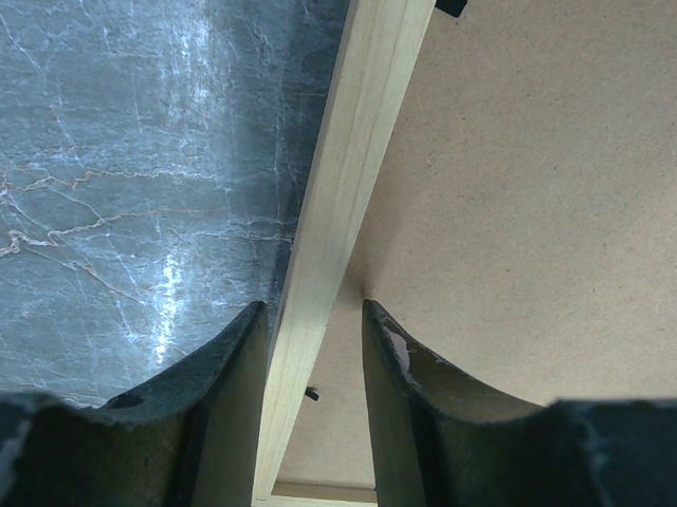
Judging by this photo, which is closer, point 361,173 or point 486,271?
point 361,173

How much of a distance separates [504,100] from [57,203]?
0.129 m

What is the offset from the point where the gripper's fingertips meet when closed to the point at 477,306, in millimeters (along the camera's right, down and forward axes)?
(56, -1, 10)

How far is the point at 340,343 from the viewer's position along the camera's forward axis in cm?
17.0

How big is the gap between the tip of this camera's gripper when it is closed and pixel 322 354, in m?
0.031

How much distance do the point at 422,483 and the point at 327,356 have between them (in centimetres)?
11.4

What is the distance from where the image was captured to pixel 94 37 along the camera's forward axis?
4.15 inches

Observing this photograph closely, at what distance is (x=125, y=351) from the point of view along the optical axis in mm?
178

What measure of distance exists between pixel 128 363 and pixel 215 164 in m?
0.103

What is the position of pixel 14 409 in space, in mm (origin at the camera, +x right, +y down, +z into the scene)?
(-24, 11, 32)

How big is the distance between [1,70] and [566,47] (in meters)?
0.136

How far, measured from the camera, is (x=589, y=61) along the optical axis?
109 millimetres

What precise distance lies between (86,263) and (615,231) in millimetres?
168

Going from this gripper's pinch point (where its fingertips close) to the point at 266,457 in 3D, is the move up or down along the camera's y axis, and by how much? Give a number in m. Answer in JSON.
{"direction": "down", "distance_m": 0.072}

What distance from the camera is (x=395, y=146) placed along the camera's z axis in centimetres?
12.0

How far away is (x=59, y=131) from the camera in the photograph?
119 mm

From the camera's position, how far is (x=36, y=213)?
13.5cm

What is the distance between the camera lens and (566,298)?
158 millimetres

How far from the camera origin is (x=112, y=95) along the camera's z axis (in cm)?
11.4

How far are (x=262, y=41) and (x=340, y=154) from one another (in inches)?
1.28

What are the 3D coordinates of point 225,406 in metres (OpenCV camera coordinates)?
(-0.020, 0.026, 0.078)

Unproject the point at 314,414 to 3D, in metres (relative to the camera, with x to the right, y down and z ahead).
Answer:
(-0.011, 0.070, 0.198)

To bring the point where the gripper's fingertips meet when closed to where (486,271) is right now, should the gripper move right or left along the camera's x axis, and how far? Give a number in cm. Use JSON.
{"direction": "right", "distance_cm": 5.6}

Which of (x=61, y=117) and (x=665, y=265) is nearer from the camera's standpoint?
(x=61, y=117)
